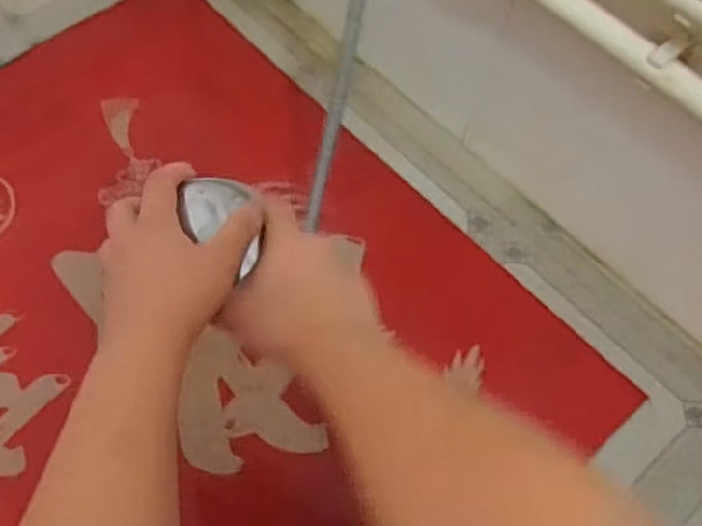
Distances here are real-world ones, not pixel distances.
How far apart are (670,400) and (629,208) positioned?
0.701ft

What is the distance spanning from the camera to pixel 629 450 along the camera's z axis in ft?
2.353

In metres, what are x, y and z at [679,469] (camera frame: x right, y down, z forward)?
(0.320, 0.204, 0.718)

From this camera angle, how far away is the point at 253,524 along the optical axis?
0.652 metres

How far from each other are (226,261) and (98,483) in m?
0.157

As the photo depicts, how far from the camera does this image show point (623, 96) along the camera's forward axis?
761 mm

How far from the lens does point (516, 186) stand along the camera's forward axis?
35.72 inches

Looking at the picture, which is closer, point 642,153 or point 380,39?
point 642,153

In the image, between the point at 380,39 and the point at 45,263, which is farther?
the point at 380,39

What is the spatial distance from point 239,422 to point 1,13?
2.169ft

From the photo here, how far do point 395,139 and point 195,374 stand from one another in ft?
1.300

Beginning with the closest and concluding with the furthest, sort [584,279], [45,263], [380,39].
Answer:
[45,263] → [584,279] → [380,39]

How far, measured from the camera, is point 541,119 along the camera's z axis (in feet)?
2.771

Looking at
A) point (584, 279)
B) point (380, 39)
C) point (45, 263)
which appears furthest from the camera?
point (380, 39)

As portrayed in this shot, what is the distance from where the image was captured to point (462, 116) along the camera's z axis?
0.900 meters

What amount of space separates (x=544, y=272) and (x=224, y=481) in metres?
0.423

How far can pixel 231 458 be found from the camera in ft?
2.233

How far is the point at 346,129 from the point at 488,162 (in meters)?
0.179

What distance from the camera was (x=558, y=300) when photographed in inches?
32.18

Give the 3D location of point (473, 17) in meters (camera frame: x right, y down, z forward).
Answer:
(0.135, -0.271, 0.830)

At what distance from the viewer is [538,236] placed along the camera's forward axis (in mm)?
852

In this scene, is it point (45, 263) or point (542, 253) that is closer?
point (45, 263)

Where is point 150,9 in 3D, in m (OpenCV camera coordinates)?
(-0.274, -0.342, 0.983)
